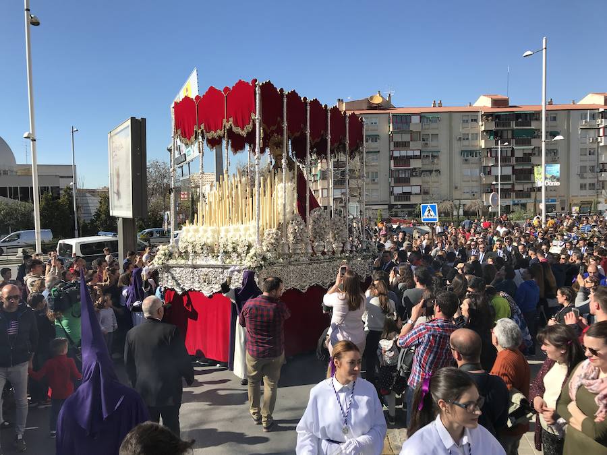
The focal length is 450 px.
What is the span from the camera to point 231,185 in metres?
8.55

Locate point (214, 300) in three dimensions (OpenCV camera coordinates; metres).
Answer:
(-1.47, 1.20, 7.39)

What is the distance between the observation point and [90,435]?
8.90ft

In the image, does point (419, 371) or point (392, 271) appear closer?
point (419, 371)

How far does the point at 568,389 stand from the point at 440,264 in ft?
25.3

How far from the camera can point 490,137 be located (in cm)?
5994

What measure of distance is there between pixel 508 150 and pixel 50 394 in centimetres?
6455

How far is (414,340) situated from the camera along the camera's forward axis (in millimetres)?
3918

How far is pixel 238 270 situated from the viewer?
22.9 ft

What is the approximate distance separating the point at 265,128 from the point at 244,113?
0.47 metres

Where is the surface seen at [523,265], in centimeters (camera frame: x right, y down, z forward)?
(483, 83, 984)

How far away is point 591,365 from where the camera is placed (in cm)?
290

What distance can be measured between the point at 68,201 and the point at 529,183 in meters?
55.7

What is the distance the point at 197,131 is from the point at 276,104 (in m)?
1.86

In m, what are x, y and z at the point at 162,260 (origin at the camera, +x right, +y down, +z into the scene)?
(-2.47, 0.58, 7.85)

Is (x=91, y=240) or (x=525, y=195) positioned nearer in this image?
(x=91, y=240)

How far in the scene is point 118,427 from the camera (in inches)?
107

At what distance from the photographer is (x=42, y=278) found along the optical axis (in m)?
7.20

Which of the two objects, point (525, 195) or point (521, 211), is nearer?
point (521, 211)

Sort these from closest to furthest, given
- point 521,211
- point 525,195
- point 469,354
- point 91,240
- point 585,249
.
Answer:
1. point 469,354
2. point 585,249
3. point 91,240
4. point 521,211
5. point 525,195

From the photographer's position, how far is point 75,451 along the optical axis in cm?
271

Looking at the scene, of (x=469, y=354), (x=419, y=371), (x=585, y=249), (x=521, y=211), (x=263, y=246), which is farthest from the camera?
(x=521, y=211)

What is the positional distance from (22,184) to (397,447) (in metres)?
52.1
